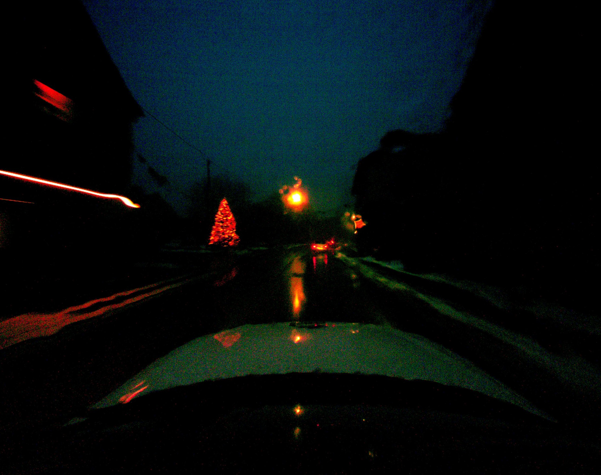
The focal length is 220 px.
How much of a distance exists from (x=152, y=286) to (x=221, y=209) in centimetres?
1748

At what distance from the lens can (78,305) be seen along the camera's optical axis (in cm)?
461

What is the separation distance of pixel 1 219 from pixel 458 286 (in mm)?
10542

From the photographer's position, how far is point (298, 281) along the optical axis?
7657 mm

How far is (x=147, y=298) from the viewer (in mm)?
5394

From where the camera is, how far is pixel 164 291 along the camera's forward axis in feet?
19.8

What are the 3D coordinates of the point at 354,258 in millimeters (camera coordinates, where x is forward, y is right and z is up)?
(15611, 3475, -1545)

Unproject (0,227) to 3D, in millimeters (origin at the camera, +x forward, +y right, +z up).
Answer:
(4410, -5972, 170)

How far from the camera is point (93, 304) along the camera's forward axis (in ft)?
15.4

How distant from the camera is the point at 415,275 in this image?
8.29 meters

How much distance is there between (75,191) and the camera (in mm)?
4822

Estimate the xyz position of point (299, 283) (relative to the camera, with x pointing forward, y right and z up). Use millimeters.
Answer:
(7419, -185, -1540)

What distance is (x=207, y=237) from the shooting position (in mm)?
25349

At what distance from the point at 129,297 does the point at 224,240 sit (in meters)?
17.2

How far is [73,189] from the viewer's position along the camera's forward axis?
4631mm
